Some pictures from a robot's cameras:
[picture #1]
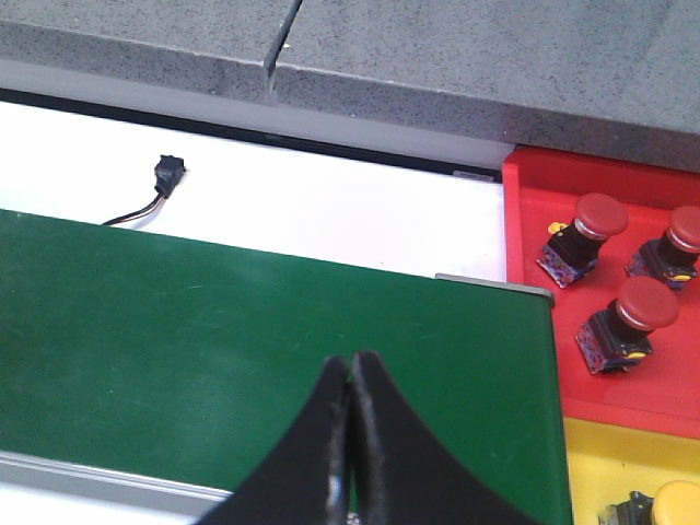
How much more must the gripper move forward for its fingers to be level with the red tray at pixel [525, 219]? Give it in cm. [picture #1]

36.5 cm.

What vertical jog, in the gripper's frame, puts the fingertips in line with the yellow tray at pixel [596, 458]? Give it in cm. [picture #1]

Down 18.2 cm.

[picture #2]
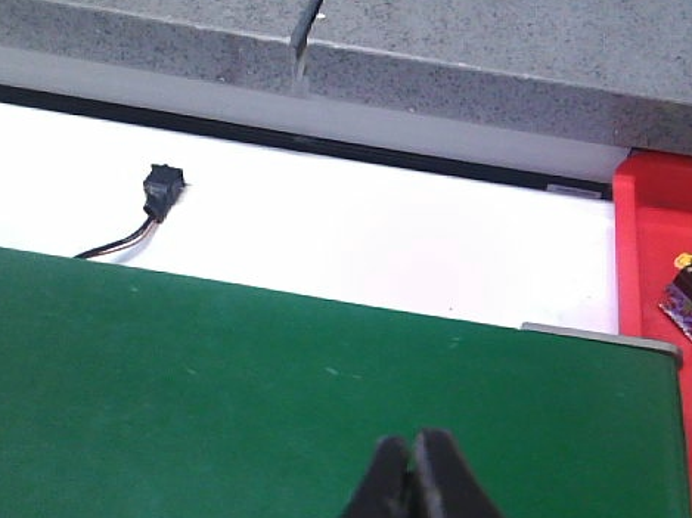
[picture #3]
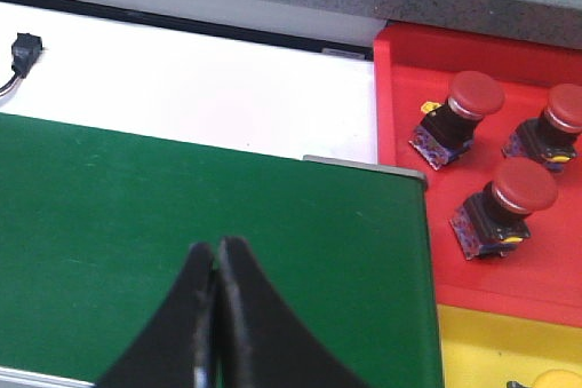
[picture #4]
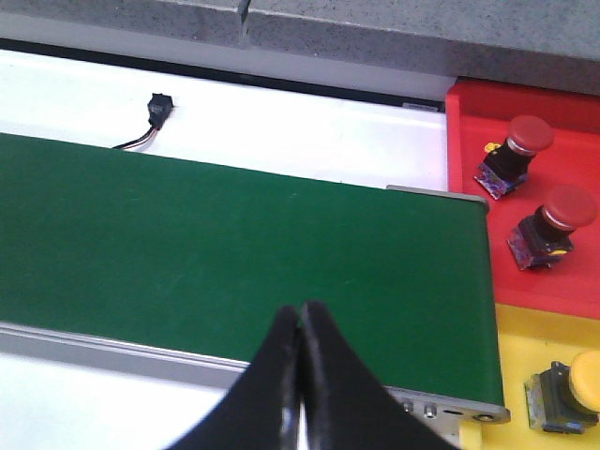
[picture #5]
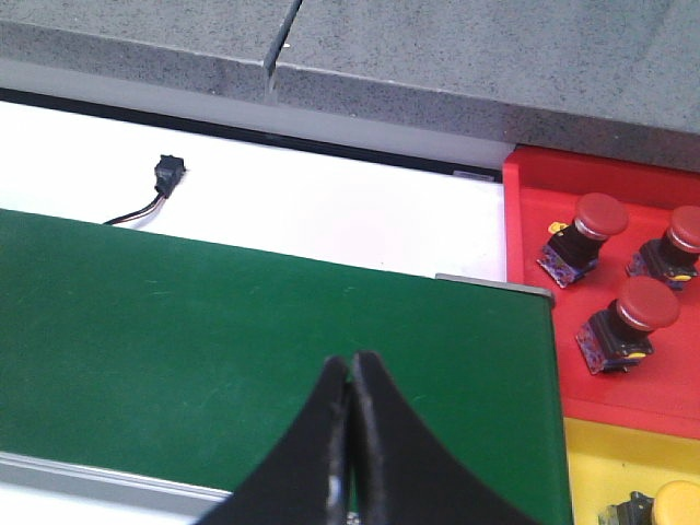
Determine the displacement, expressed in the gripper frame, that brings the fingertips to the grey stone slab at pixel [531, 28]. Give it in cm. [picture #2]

Right 7.4 cm, up 6.5 cm and forward 40.2 cm.

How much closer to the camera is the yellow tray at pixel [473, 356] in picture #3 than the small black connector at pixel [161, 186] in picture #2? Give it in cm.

11.7 cm.

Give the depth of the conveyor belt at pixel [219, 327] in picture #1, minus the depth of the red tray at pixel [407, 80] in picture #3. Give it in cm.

-17.9 cm.

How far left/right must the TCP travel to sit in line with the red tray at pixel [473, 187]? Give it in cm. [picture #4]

Right 16.4 cm.

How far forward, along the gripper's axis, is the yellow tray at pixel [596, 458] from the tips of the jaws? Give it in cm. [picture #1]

18.9 cm.

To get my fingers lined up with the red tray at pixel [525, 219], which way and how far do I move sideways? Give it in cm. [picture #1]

Right 15.4 cm.

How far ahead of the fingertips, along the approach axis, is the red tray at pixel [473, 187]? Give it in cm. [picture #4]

32.9 cm.

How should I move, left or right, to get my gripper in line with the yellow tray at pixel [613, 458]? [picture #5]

Right.

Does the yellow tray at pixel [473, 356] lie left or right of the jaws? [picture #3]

Right.

